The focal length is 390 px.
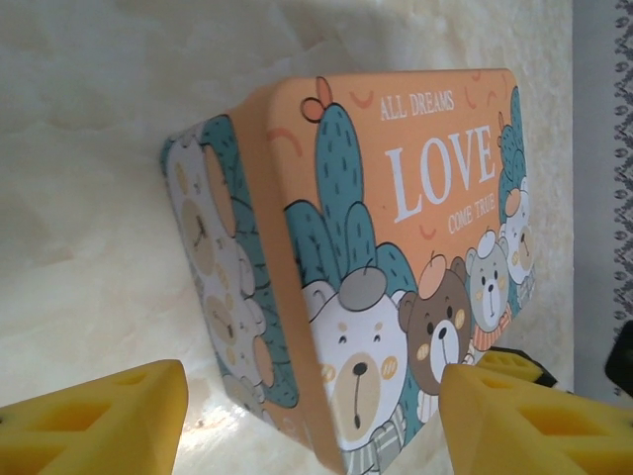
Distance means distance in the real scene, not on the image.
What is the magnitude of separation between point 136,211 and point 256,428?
116 millimetres

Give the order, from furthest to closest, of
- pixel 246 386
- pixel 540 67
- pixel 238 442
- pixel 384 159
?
pixel 540 67, pixel 238 442, pixel 246 386, pixel 384 159

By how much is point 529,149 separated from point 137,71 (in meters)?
0.41

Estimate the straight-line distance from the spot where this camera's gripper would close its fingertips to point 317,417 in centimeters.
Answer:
3.5

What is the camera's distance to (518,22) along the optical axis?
394 millimetres

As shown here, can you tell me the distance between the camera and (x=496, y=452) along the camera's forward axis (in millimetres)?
68

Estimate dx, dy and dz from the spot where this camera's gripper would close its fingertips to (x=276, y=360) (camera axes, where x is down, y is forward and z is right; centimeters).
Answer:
(0.6, 3.6, -1.2)

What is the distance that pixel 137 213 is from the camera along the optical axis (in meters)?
0.15

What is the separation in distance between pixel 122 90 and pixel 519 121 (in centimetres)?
19.4

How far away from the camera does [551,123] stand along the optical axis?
472 mm

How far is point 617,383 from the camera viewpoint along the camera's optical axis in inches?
9.14

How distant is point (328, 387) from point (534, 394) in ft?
0.18

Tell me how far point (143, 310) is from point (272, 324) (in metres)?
0.06

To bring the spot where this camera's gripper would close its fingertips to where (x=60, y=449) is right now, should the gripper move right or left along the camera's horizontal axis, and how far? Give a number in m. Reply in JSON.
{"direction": "left", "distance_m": 0.038}

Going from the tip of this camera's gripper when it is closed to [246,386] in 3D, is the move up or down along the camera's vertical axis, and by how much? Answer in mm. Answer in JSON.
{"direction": "down", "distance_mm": 24}

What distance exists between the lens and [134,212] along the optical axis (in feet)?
0.47

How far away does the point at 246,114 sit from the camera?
104mm

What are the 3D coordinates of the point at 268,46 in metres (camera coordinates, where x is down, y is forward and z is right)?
(-0.093, 0.184, -0.020)

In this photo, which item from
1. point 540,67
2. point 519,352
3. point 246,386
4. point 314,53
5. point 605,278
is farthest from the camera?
point 605,278

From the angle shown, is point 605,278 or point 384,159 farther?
point 605,278

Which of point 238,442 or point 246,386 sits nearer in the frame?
point 246,386

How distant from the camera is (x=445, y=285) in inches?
6.21

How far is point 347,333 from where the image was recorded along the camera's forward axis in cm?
11.8

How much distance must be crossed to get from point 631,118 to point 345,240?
63.6 centimetres

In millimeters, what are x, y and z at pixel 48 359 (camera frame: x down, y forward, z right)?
(39, 127, -86)

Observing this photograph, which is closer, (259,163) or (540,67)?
(259,163)

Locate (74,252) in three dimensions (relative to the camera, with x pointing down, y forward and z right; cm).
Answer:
(0.4, 13.2, -8.0)
